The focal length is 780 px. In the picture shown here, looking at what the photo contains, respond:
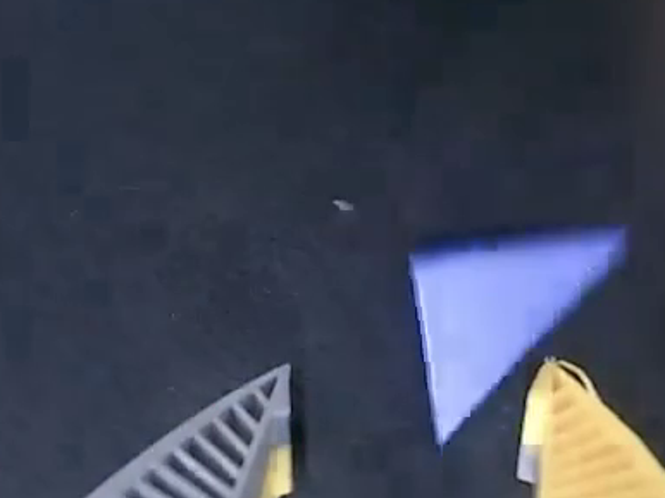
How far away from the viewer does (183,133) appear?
181 millimetres

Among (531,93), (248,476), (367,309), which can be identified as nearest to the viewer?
(248,476)

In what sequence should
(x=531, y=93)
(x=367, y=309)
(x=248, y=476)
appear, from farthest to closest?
(x=367, y=309) → (x=531, y=93) → (x=248, y=476)

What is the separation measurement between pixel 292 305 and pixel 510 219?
56mm

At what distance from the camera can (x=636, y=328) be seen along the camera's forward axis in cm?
18.3

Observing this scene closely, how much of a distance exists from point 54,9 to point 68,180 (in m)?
0.038

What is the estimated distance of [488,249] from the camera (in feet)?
0.592

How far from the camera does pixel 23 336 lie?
0.670 ft

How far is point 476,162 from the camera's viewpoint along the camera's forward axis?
0.572 feet

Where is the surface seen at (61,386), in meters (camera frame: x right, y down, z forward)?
(-0.072, 0.037, 0.209)

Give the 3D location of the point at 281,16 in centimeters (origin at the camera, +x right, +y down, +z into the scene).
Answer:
(-1.1, -5.0, 17.0)

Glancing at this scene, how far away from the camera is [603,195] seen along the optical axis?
17.4 cm

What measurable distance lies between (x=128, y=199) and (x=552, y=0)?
105 millimetres

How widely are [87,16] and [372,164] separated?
0.071 m

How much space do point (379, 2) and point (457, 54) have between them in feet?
0.064

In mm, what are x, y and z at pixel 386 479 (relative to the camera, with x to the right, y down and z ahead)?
(14, 62, 207)

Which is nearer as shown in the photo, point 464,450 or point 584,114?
point 584,114

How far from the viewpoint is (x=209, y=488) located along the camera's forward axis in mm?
100

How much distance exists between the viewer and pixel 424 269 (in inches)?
7.25

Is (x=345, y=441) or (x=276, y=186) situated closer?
(x=276, y=186)

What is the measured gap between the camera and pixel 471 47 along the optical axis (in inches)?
6.58

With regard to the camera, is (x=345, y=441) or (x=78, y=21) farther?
(x=345, y=441)

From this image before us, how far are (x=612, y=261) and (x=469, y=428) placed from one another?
5.5 cm
